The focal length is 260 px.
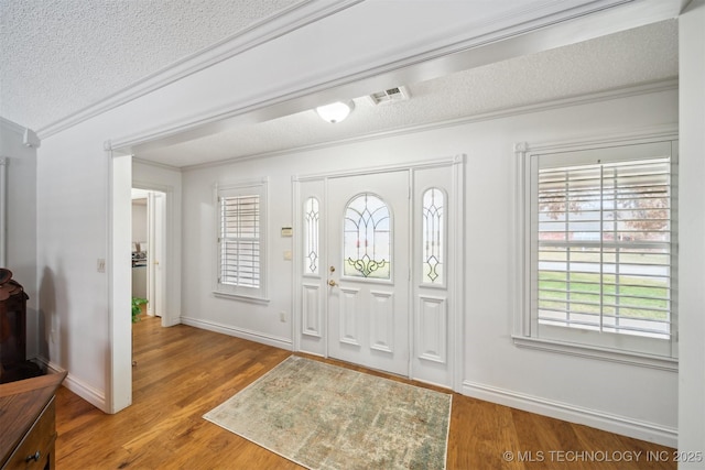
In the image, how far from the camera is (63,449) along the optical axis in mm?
1656

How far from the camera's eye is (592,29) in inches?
32.0

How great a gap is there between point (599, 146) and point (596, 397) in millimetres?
1804

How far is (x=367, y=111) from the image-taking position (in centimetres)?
218

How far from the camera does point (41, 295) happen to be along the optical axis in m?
2.65

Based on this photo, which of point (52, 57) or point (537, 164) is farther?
point (537, 164)

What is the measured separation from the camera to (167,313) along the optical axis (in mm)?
3873

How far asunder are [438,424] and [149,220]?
4.85m

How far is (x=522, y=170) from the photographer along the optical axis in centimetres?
206

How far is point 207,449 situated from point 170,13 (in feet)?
8.01

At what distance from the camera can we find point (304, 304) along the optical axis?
3.03 metres

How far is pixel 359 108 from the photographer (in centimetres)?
213

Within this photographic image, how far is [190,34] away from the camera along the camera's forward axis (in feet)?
4.35

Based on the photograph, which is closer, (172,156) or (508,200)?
(508,200)

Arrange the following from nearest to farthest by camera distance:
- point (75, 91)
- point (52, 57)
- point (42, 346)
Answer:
point (52, 57) → point (75, 91) → point (42, 346)

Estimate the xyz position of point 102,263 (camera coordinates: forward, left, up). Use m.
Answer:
(2.04, 1.94, -0.22)

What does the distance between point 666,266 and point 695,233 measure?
1.52 m

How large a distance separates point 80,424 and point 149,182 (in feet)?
9.08

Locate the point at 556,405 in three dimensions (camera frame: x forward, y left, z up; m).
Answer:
(1.98, -1.54, -1.29)

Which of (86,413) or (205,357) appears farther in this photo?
(205,357)

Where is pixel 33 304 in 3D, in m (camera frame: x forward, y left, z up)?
(2.74, 3.33, -0.72)

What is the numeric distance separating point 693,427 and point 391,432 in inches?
62.3

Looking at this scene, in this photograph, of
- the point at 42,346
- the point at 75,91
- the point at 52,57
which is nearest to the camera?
the point at 52,57
